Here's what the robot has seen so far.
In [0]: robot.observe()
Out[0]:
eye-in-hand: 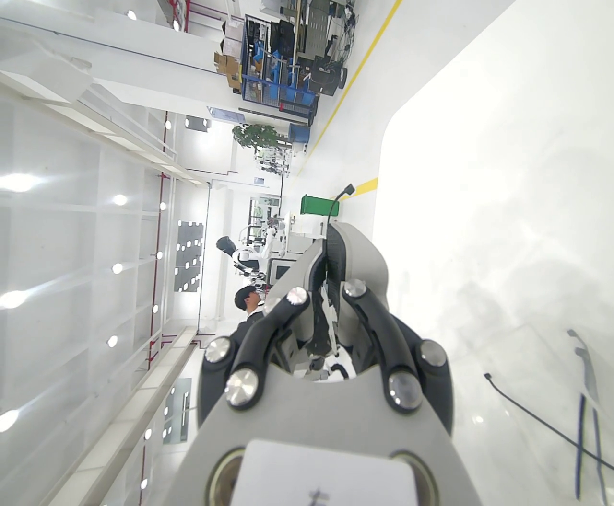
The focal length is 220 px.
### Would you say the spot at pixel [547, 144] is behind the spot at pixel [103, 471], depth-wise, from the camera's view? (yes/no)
no

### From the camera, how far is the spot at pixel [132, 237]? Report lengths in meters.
That's 5.52 m.

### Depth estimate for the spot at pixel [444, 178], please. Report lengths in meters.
The spot at pixel [444, 178] sits about 0.27 m away.

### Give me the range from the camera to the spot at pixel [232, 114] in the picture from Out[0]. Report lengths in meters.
It's roughly 4.67 m from the lens.

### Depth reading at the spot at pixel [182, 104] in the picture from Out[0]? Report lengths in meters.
Roughly 4.46 m from the viewpoint.

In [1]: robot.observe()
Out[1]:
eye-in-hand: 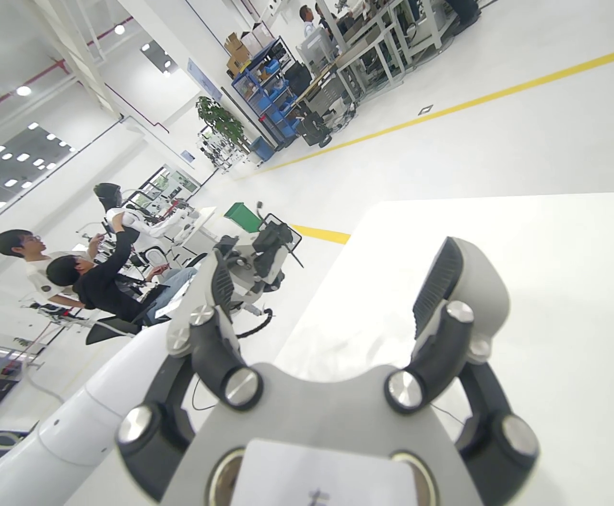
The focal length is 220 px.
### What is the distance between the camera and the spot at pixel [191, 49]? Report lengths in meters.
Approximately 3.89 m.

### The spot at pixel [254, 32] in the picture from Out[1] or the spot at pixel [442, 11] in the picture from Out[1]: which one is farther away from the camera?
The spot at pixel [254, 32] in the picture from Out[1] is further away.

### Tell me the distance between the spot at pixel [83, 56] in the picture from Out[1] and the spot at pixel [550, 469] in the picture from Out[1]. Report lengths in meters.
Approximately 7.57 m.

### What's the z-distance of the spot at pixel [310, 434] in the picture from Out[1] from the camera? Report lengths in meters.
Approximately 0.05 m.

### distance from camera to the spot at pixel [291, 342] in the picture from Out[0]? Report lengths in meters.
0.08 m.

